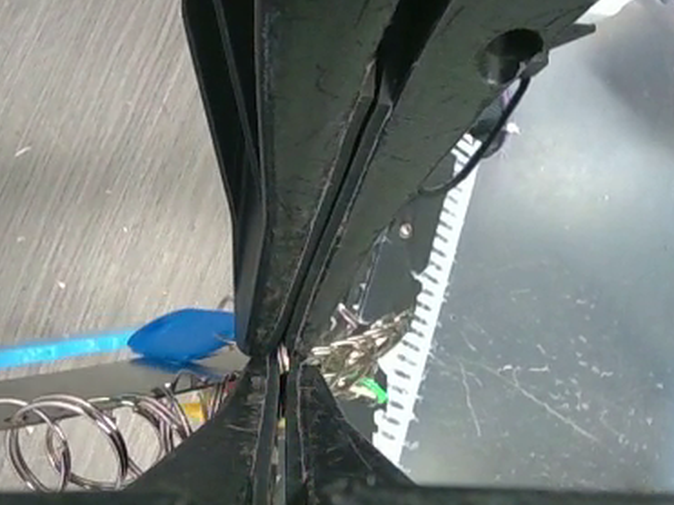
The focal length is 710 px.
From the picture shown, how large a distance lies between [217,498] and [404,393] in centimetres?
44.6

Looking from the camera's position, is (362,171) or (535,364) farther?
(535,364)

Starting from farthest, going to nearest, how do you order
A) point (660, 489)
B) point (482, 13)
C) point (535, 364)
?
point (660, 489)
point (535, 364)
point (482, 13)

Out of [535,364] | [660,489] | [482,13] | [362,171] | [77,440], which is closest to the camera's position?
[482,13]

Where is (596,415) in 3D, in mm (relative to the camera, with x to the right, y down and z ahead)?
(223, 141, 622)

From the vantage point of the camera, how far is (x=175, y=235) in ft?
1.410

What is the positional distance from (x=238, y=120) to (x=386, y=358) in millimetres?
374

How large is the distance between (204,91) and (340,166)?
0.155 ft

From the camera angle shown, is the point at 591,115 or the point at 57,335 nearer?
the point at 57,335

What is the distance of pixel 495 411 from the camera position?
0.556m

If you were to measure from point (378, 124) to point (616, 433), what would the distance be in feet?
1.981

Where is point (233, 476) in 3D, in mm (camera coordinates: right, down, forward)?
(-12, 26, 82)

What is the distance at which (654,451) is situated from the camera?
2.167 feet

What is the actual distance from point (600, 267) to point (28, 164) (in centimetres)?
48.7

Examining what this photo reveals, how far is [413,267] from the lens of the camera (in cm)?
52.8

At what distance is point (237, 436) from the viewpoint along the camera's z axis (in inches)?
3.81

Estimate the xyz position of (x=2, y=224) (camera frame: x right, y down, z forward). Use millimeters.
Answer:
(-181, -15, 375)

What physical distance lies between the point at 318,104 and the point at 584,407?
1.881ft

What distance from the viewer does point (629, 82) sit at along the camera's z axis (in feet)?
2.326

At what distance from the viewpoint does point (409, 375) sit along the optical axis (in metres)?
0.514

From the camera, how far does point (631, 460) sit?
2.102ft

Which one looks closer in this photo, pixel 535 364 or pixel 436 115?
pixel 436 115

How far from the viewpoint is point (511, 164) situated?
602 millimetres
